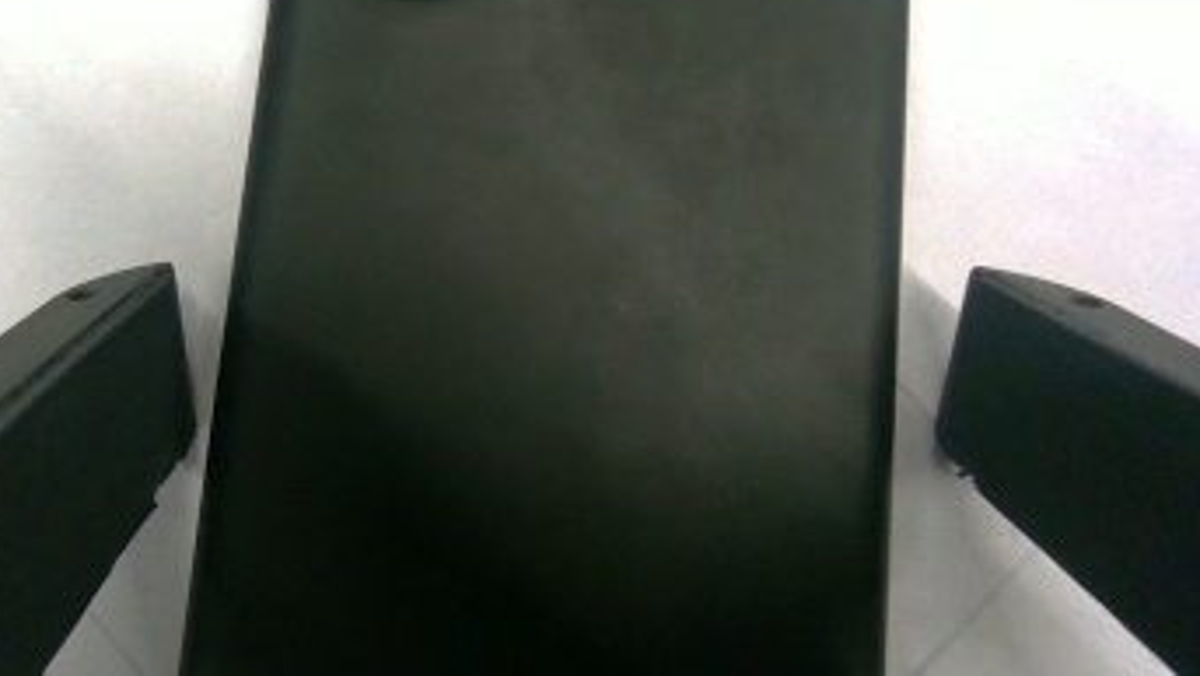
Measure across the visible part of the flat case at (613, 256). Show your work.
Real size ≈ 7.5 cm
Edge pixels: (238, 245), (896, 266)
Apparent size = √((896 − 238)² + (266 − 245)²) = 658 px
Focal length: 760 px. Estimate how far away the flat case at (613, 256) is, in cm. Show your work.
Depth = focal length × real size / apparent size = 760 × 7.5 / 658 = 8.7 cm
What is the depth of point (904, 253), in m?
0.092
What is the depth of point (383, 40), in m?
0.088
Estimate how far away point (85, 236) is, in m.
0.098
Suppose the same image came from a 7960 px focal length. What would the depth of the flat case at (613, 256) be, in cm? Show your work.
Depth = focal length × real size / apparent size = 7960 × 7.5 / 658 = 90.7 cm
